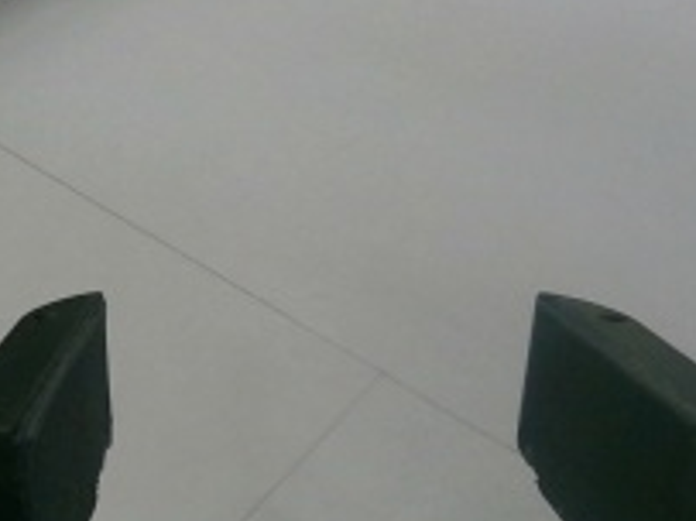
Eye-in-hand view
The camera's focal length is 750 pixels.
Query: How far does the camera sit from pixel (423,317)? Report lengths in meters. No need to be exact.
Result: 0.20
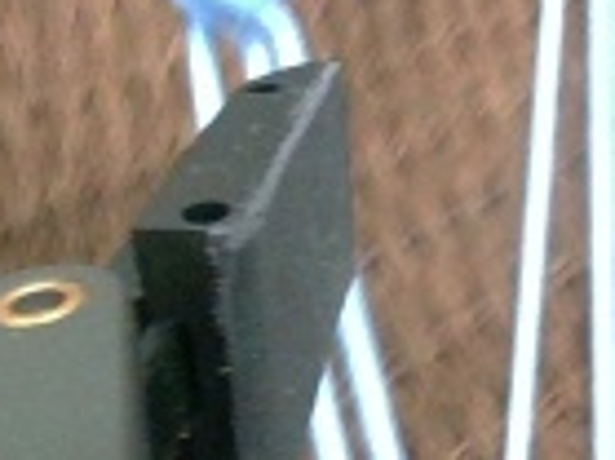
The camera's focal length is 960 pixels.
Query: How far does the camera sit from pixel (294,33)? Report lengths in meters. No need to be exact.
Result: 0.27
